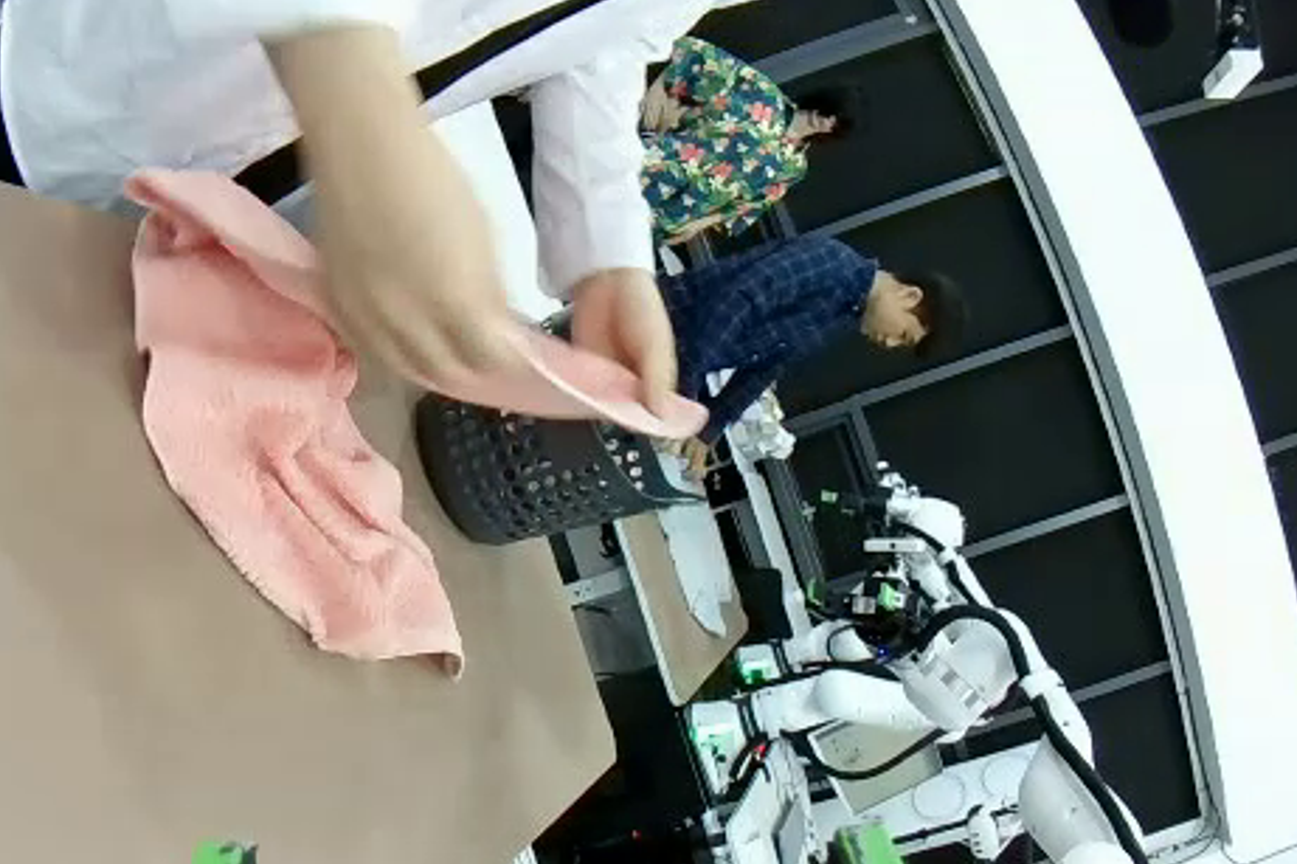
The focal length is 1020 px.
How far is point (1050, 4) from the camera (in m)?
3.92
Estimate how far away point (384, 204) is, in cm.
49.1
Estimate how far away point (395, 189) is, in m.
0.49
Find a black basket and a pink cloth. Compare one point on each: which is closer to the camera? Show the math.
Black basket: at (516, 477), depth: about 102.4 cm
Pink cloth: at (254, 434), depth: about 76.8 cm
Comparison: 76.8 < 102.4
Closer to the camera: pink cloth
